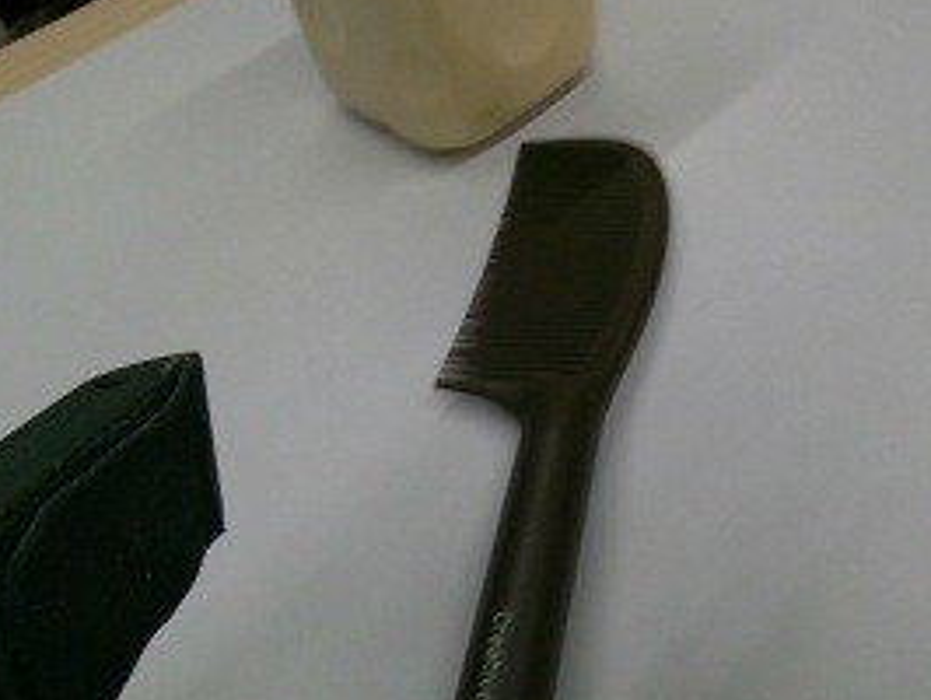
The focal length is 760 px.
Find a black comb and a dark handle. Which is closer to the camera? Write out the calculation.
Black comb: pixel (551, 334), depth ≈ 19.4 cm
Dark handle: pixel (509, 677), depth ≈ 13.7 cm
Comparison: 13.7 < 19.4
Closer: dark handle
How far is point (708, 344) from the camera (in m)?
0.198
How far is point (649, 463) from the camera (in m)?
0.180
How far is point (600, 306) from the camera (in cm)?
19.8
